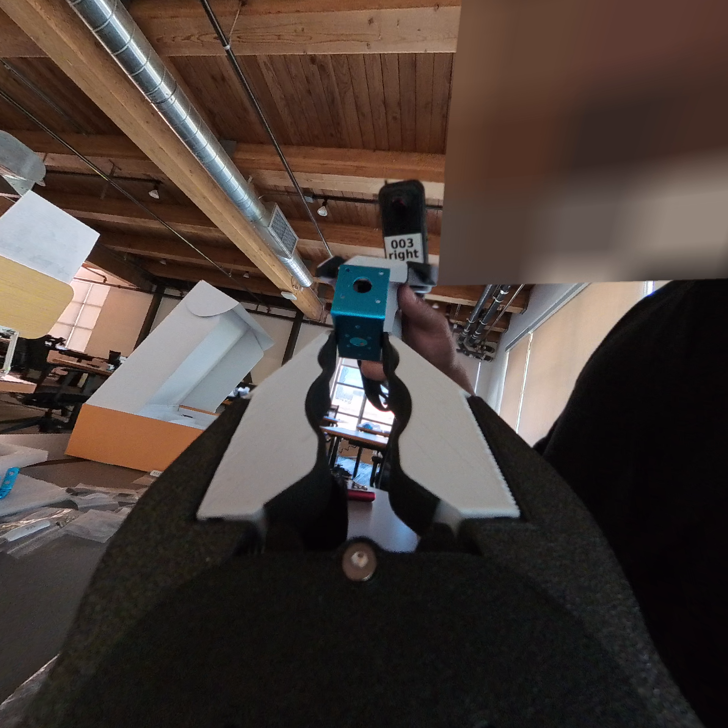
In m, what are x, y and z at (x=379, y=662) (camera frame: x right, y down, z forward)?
(0.002, 0.040, 0.041)

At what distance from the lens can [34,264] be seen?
1.014 meters

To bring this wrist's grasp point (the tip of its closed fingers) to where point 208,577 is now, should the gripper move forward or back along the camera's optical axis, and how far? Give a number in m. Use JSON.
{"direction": "back", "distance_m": 0.103}

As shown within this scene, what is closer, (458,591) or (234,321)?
(458,591)

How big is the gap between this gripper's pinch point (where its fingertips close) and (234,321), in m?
0.704

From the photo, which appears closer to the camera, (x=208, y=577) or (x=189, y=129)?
(x=208, y=577)

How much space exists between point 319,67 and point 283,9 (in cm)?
56.7

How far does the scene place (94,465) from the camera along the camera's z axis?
487 mm

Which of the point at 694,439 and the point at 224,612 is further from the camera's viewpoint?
the point at 694,439

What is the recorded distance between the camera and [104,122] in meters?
3.464

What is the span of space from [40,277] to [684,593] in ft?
5.241

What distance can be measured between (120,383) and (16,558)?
0.334 metres

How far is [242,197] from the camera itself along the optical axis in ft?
10.430

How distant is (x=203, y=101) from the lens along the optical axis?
9.599 feet

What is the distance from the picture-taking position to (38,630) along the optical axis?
0.190 m

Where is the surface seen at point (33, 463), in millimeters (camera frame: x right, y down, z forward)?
(-454, 137, 419)

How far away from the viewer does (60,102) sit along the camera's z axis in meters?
3.322

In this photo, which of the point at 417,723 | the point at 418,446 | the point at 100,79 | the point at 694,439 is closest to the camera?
the point at 417,723

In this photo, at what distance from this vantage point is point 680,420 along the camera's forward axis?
20.4 cm

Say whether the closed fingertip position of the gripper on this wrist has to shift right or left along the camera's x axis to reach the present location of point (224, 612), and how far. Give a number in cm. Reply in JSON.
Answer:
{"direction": "left", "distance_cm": 2.1}

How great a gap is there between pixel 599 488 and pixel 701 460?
0.229 ft

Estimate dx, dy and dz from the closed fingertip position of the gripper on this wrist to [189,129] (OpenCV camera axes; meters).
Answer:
(-1.400, -1.869, 2.297)

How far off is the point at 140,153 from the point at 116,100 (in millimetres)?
1478

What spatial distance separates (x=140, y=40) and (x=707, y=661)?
10.809 feet

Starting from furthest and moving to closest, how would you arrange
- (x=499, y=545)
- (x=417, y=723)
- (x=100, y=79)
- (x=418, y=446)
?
(x=100, y=79)
(x=418, y=446)
(x=499, y=545)
(x=417, y=723)

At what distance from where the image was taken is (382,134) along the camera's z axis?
2.778 metres

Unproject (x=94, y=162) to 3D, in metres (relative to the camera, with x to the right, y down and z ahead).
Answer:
(-3.408, -2.546, 3.858)
